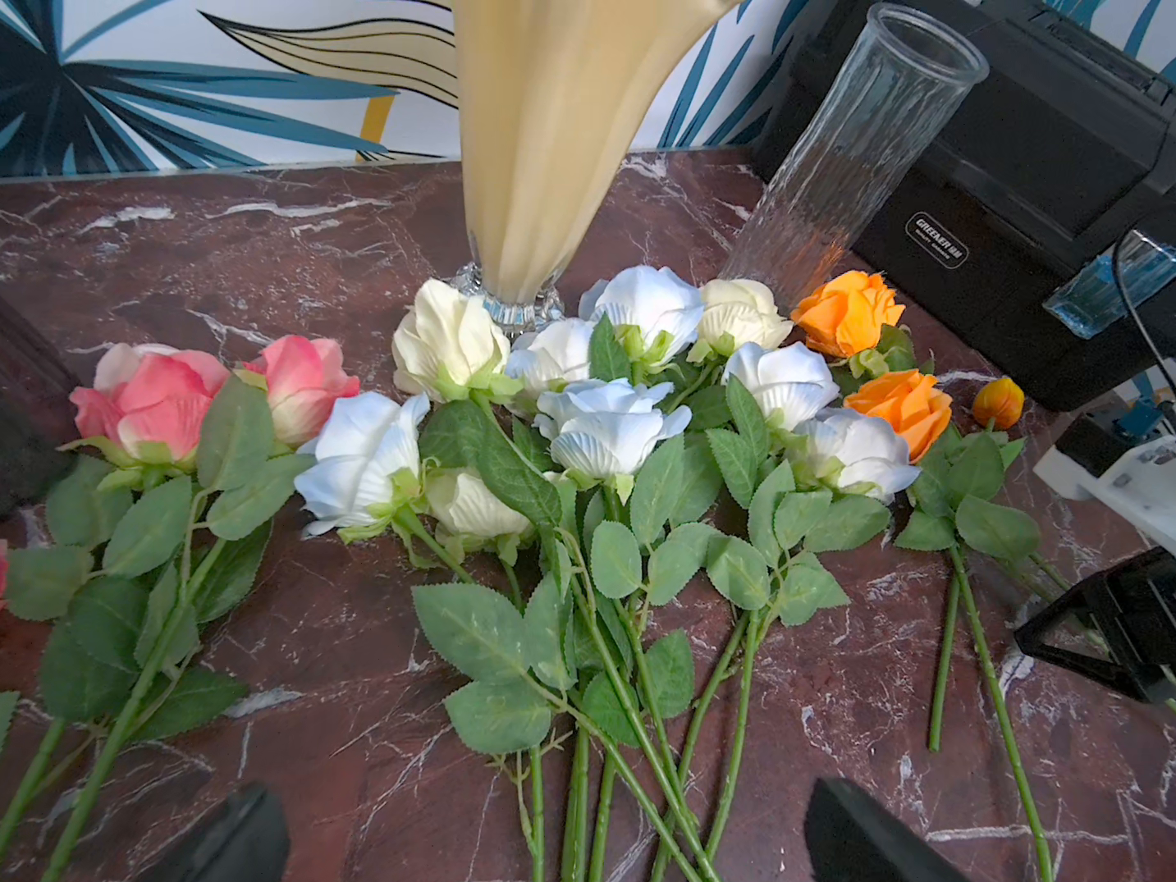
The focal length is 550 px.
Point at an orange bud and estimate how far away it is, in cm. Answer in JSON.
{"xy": [998, 404], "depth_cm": 48.3}
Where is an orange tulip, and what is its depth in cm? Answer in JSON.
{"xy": [899, 398], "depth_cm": 38.4}
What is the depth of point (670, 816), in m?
0.275
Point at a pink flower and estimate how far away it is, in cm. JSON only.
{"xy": [303, 363], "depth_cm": 30.0}
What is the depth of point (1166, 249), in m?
0.419
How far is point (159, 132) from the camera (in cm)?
40.7
